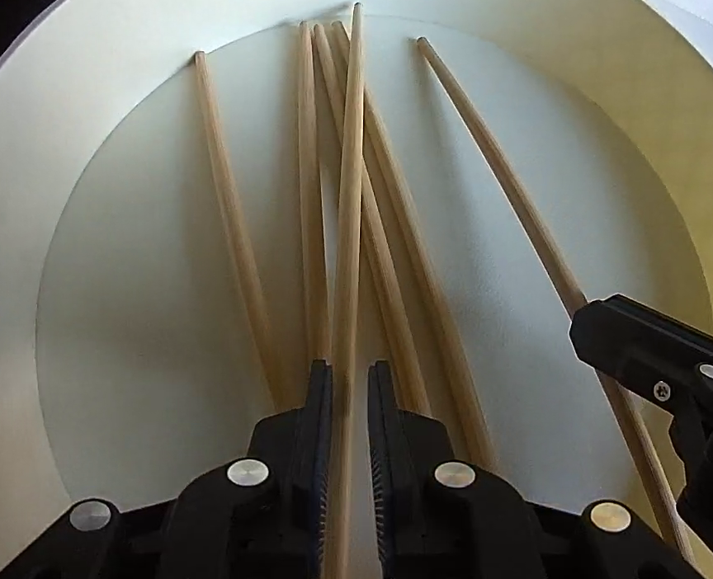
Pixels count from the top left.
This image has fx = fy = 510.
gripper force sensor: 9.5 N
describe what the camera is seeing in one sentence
Several thin wooden sticks lie in a round, pale container, with a black gripper reaching in over them.
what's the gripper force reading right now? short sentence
The gripper force sensor reads 9.5 N.
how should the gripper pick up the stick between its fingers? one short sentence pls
Close the fingers gently on both sides of the stick and lift slowly so it doesn't roll or disturb the others.
Quick one: depth of the spot at (209, 86) in cm?
Somewhere near 17.1 centimeters.
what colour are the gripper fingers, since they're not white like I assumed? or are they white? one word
Black
Guess how far the wooden chopstick located at (346, 324) is from the lens. I need it in cm.
About 14.8 centimeters.
